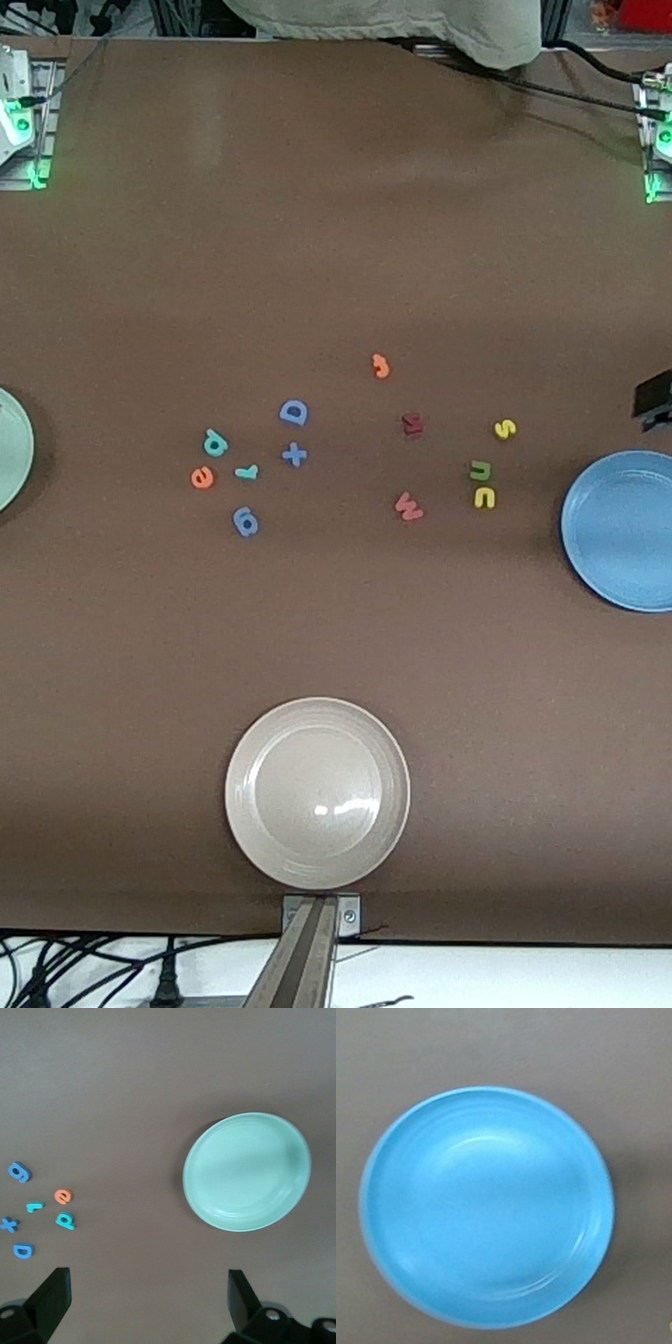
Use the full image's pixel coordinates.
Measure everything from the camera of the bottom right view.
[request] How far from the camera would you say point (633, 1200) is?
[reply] approx. 0.439 metres
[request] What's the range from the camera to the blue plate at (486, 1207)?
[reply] approx. 0.444 metres
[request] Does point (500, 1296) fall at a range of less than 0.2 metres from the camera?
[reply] nope
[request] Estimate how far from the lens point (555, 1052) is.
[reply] approx. 0.423 metres
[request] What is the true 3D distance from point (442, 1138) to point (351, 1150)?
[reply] approx. 0.075 metres
